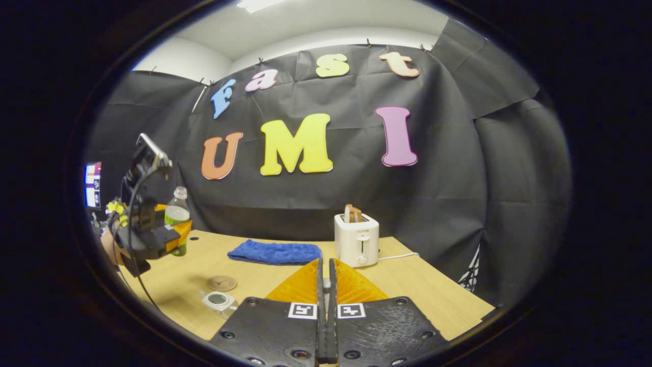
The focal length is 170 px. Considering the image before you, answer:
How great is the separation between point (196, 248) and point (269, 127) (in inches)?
30.80

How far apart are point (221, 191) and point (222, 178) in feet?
0.276

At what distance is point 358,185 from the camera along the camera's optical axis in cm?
68.6

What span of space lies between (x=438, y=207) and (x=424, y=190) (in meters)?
0.113

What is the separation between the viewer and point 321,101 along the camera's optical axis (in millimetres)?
749

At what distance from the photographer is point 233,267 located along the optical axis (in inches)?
17.08

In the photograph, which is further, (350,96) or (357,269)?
(350,96)

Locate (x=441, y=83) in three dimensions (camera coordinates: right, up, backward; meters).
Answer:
(0.596, 0.613, -0.527)

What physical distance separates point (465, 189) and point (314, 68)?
114.1 centimetres

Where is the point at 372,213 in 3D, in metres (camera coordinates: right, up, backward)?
(0.196, -0.131, -0.693)

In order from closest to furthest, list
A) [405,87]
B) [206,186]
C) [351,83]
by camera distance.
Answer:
[405,87], [351,83], [206,186]

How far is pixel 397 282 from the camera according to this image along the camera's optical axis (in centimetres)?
34.4

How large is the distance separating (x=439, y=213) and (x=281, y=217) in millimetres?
721

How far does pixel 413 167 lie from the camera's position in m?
0.627

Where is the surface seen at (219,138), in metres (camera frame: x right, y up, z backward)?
(-0.675, 0.346, -0.821)

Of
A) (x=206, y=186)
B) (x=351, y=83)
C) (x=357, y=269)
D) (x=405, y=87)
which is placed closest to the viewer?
(x=357, y=269)

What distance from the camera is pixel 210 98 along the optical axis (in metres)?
0.893

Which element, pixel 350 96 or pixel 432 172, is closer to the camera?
pixel 432 172

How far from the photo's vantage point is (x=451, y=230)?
570 mm

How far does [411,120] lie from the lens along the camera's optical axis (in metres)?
0.615

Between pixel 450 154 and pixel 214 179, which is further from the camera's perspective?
pixel 214 179

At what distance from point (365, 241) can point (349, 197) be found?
27.6cm

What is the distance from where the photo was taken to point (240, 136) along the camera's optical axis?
2.616 ft
